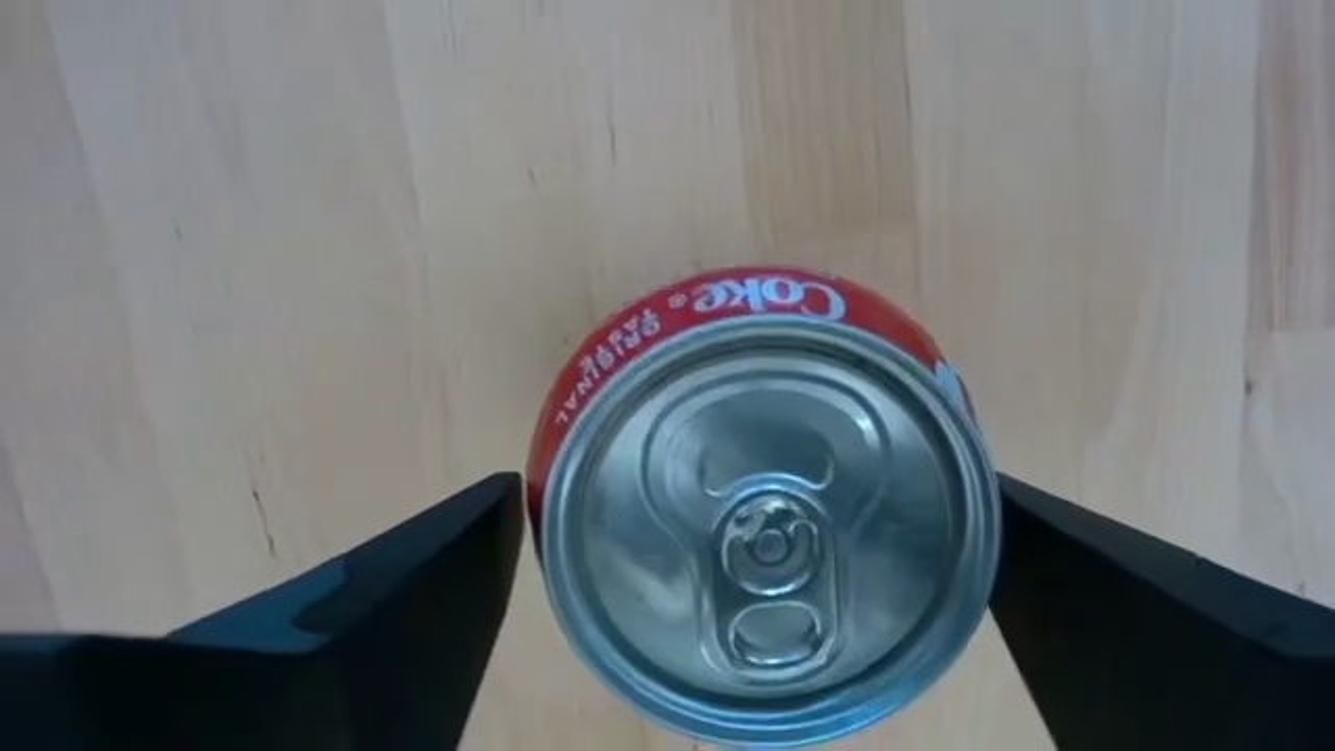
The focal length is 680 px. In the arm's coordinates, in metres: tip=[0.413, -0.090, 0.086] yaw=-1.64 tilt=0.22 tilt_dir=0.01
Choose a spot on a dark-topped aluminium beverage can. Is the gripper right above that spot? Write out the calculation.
Dark-topped aluminium beverage can: pixel (766, 510)
Spot straight below the gripper: (735, 500)
Error right in the image ~ 0.003 m
Error up in the image ~ 0.005 m
Image right, in the arm's axes = (cos(yaw), sin(yaw)) = (cos(-1.64), sin(-1.64)) = (-0.069, -0.998)
Image up, in the arm's axes = (-sin(yaw), cos(yaw)) = (0.998, -0.069)
Move = error right * image right + error up * image up = 0.003 * (-0.069, -0.998) + 0.005 * (0.998, -0.069) = (0.005, -0.003) m
Goal = tip + move = (0.413, -0.090) + (0.005, -0.003) = (0.418, -0.093) m
Distance to move = sqrt(0.005**2 + (-0.003)**2) = 0.006 m
Lined up (within 0.02 m)? 0.006 < 0.02, so yes
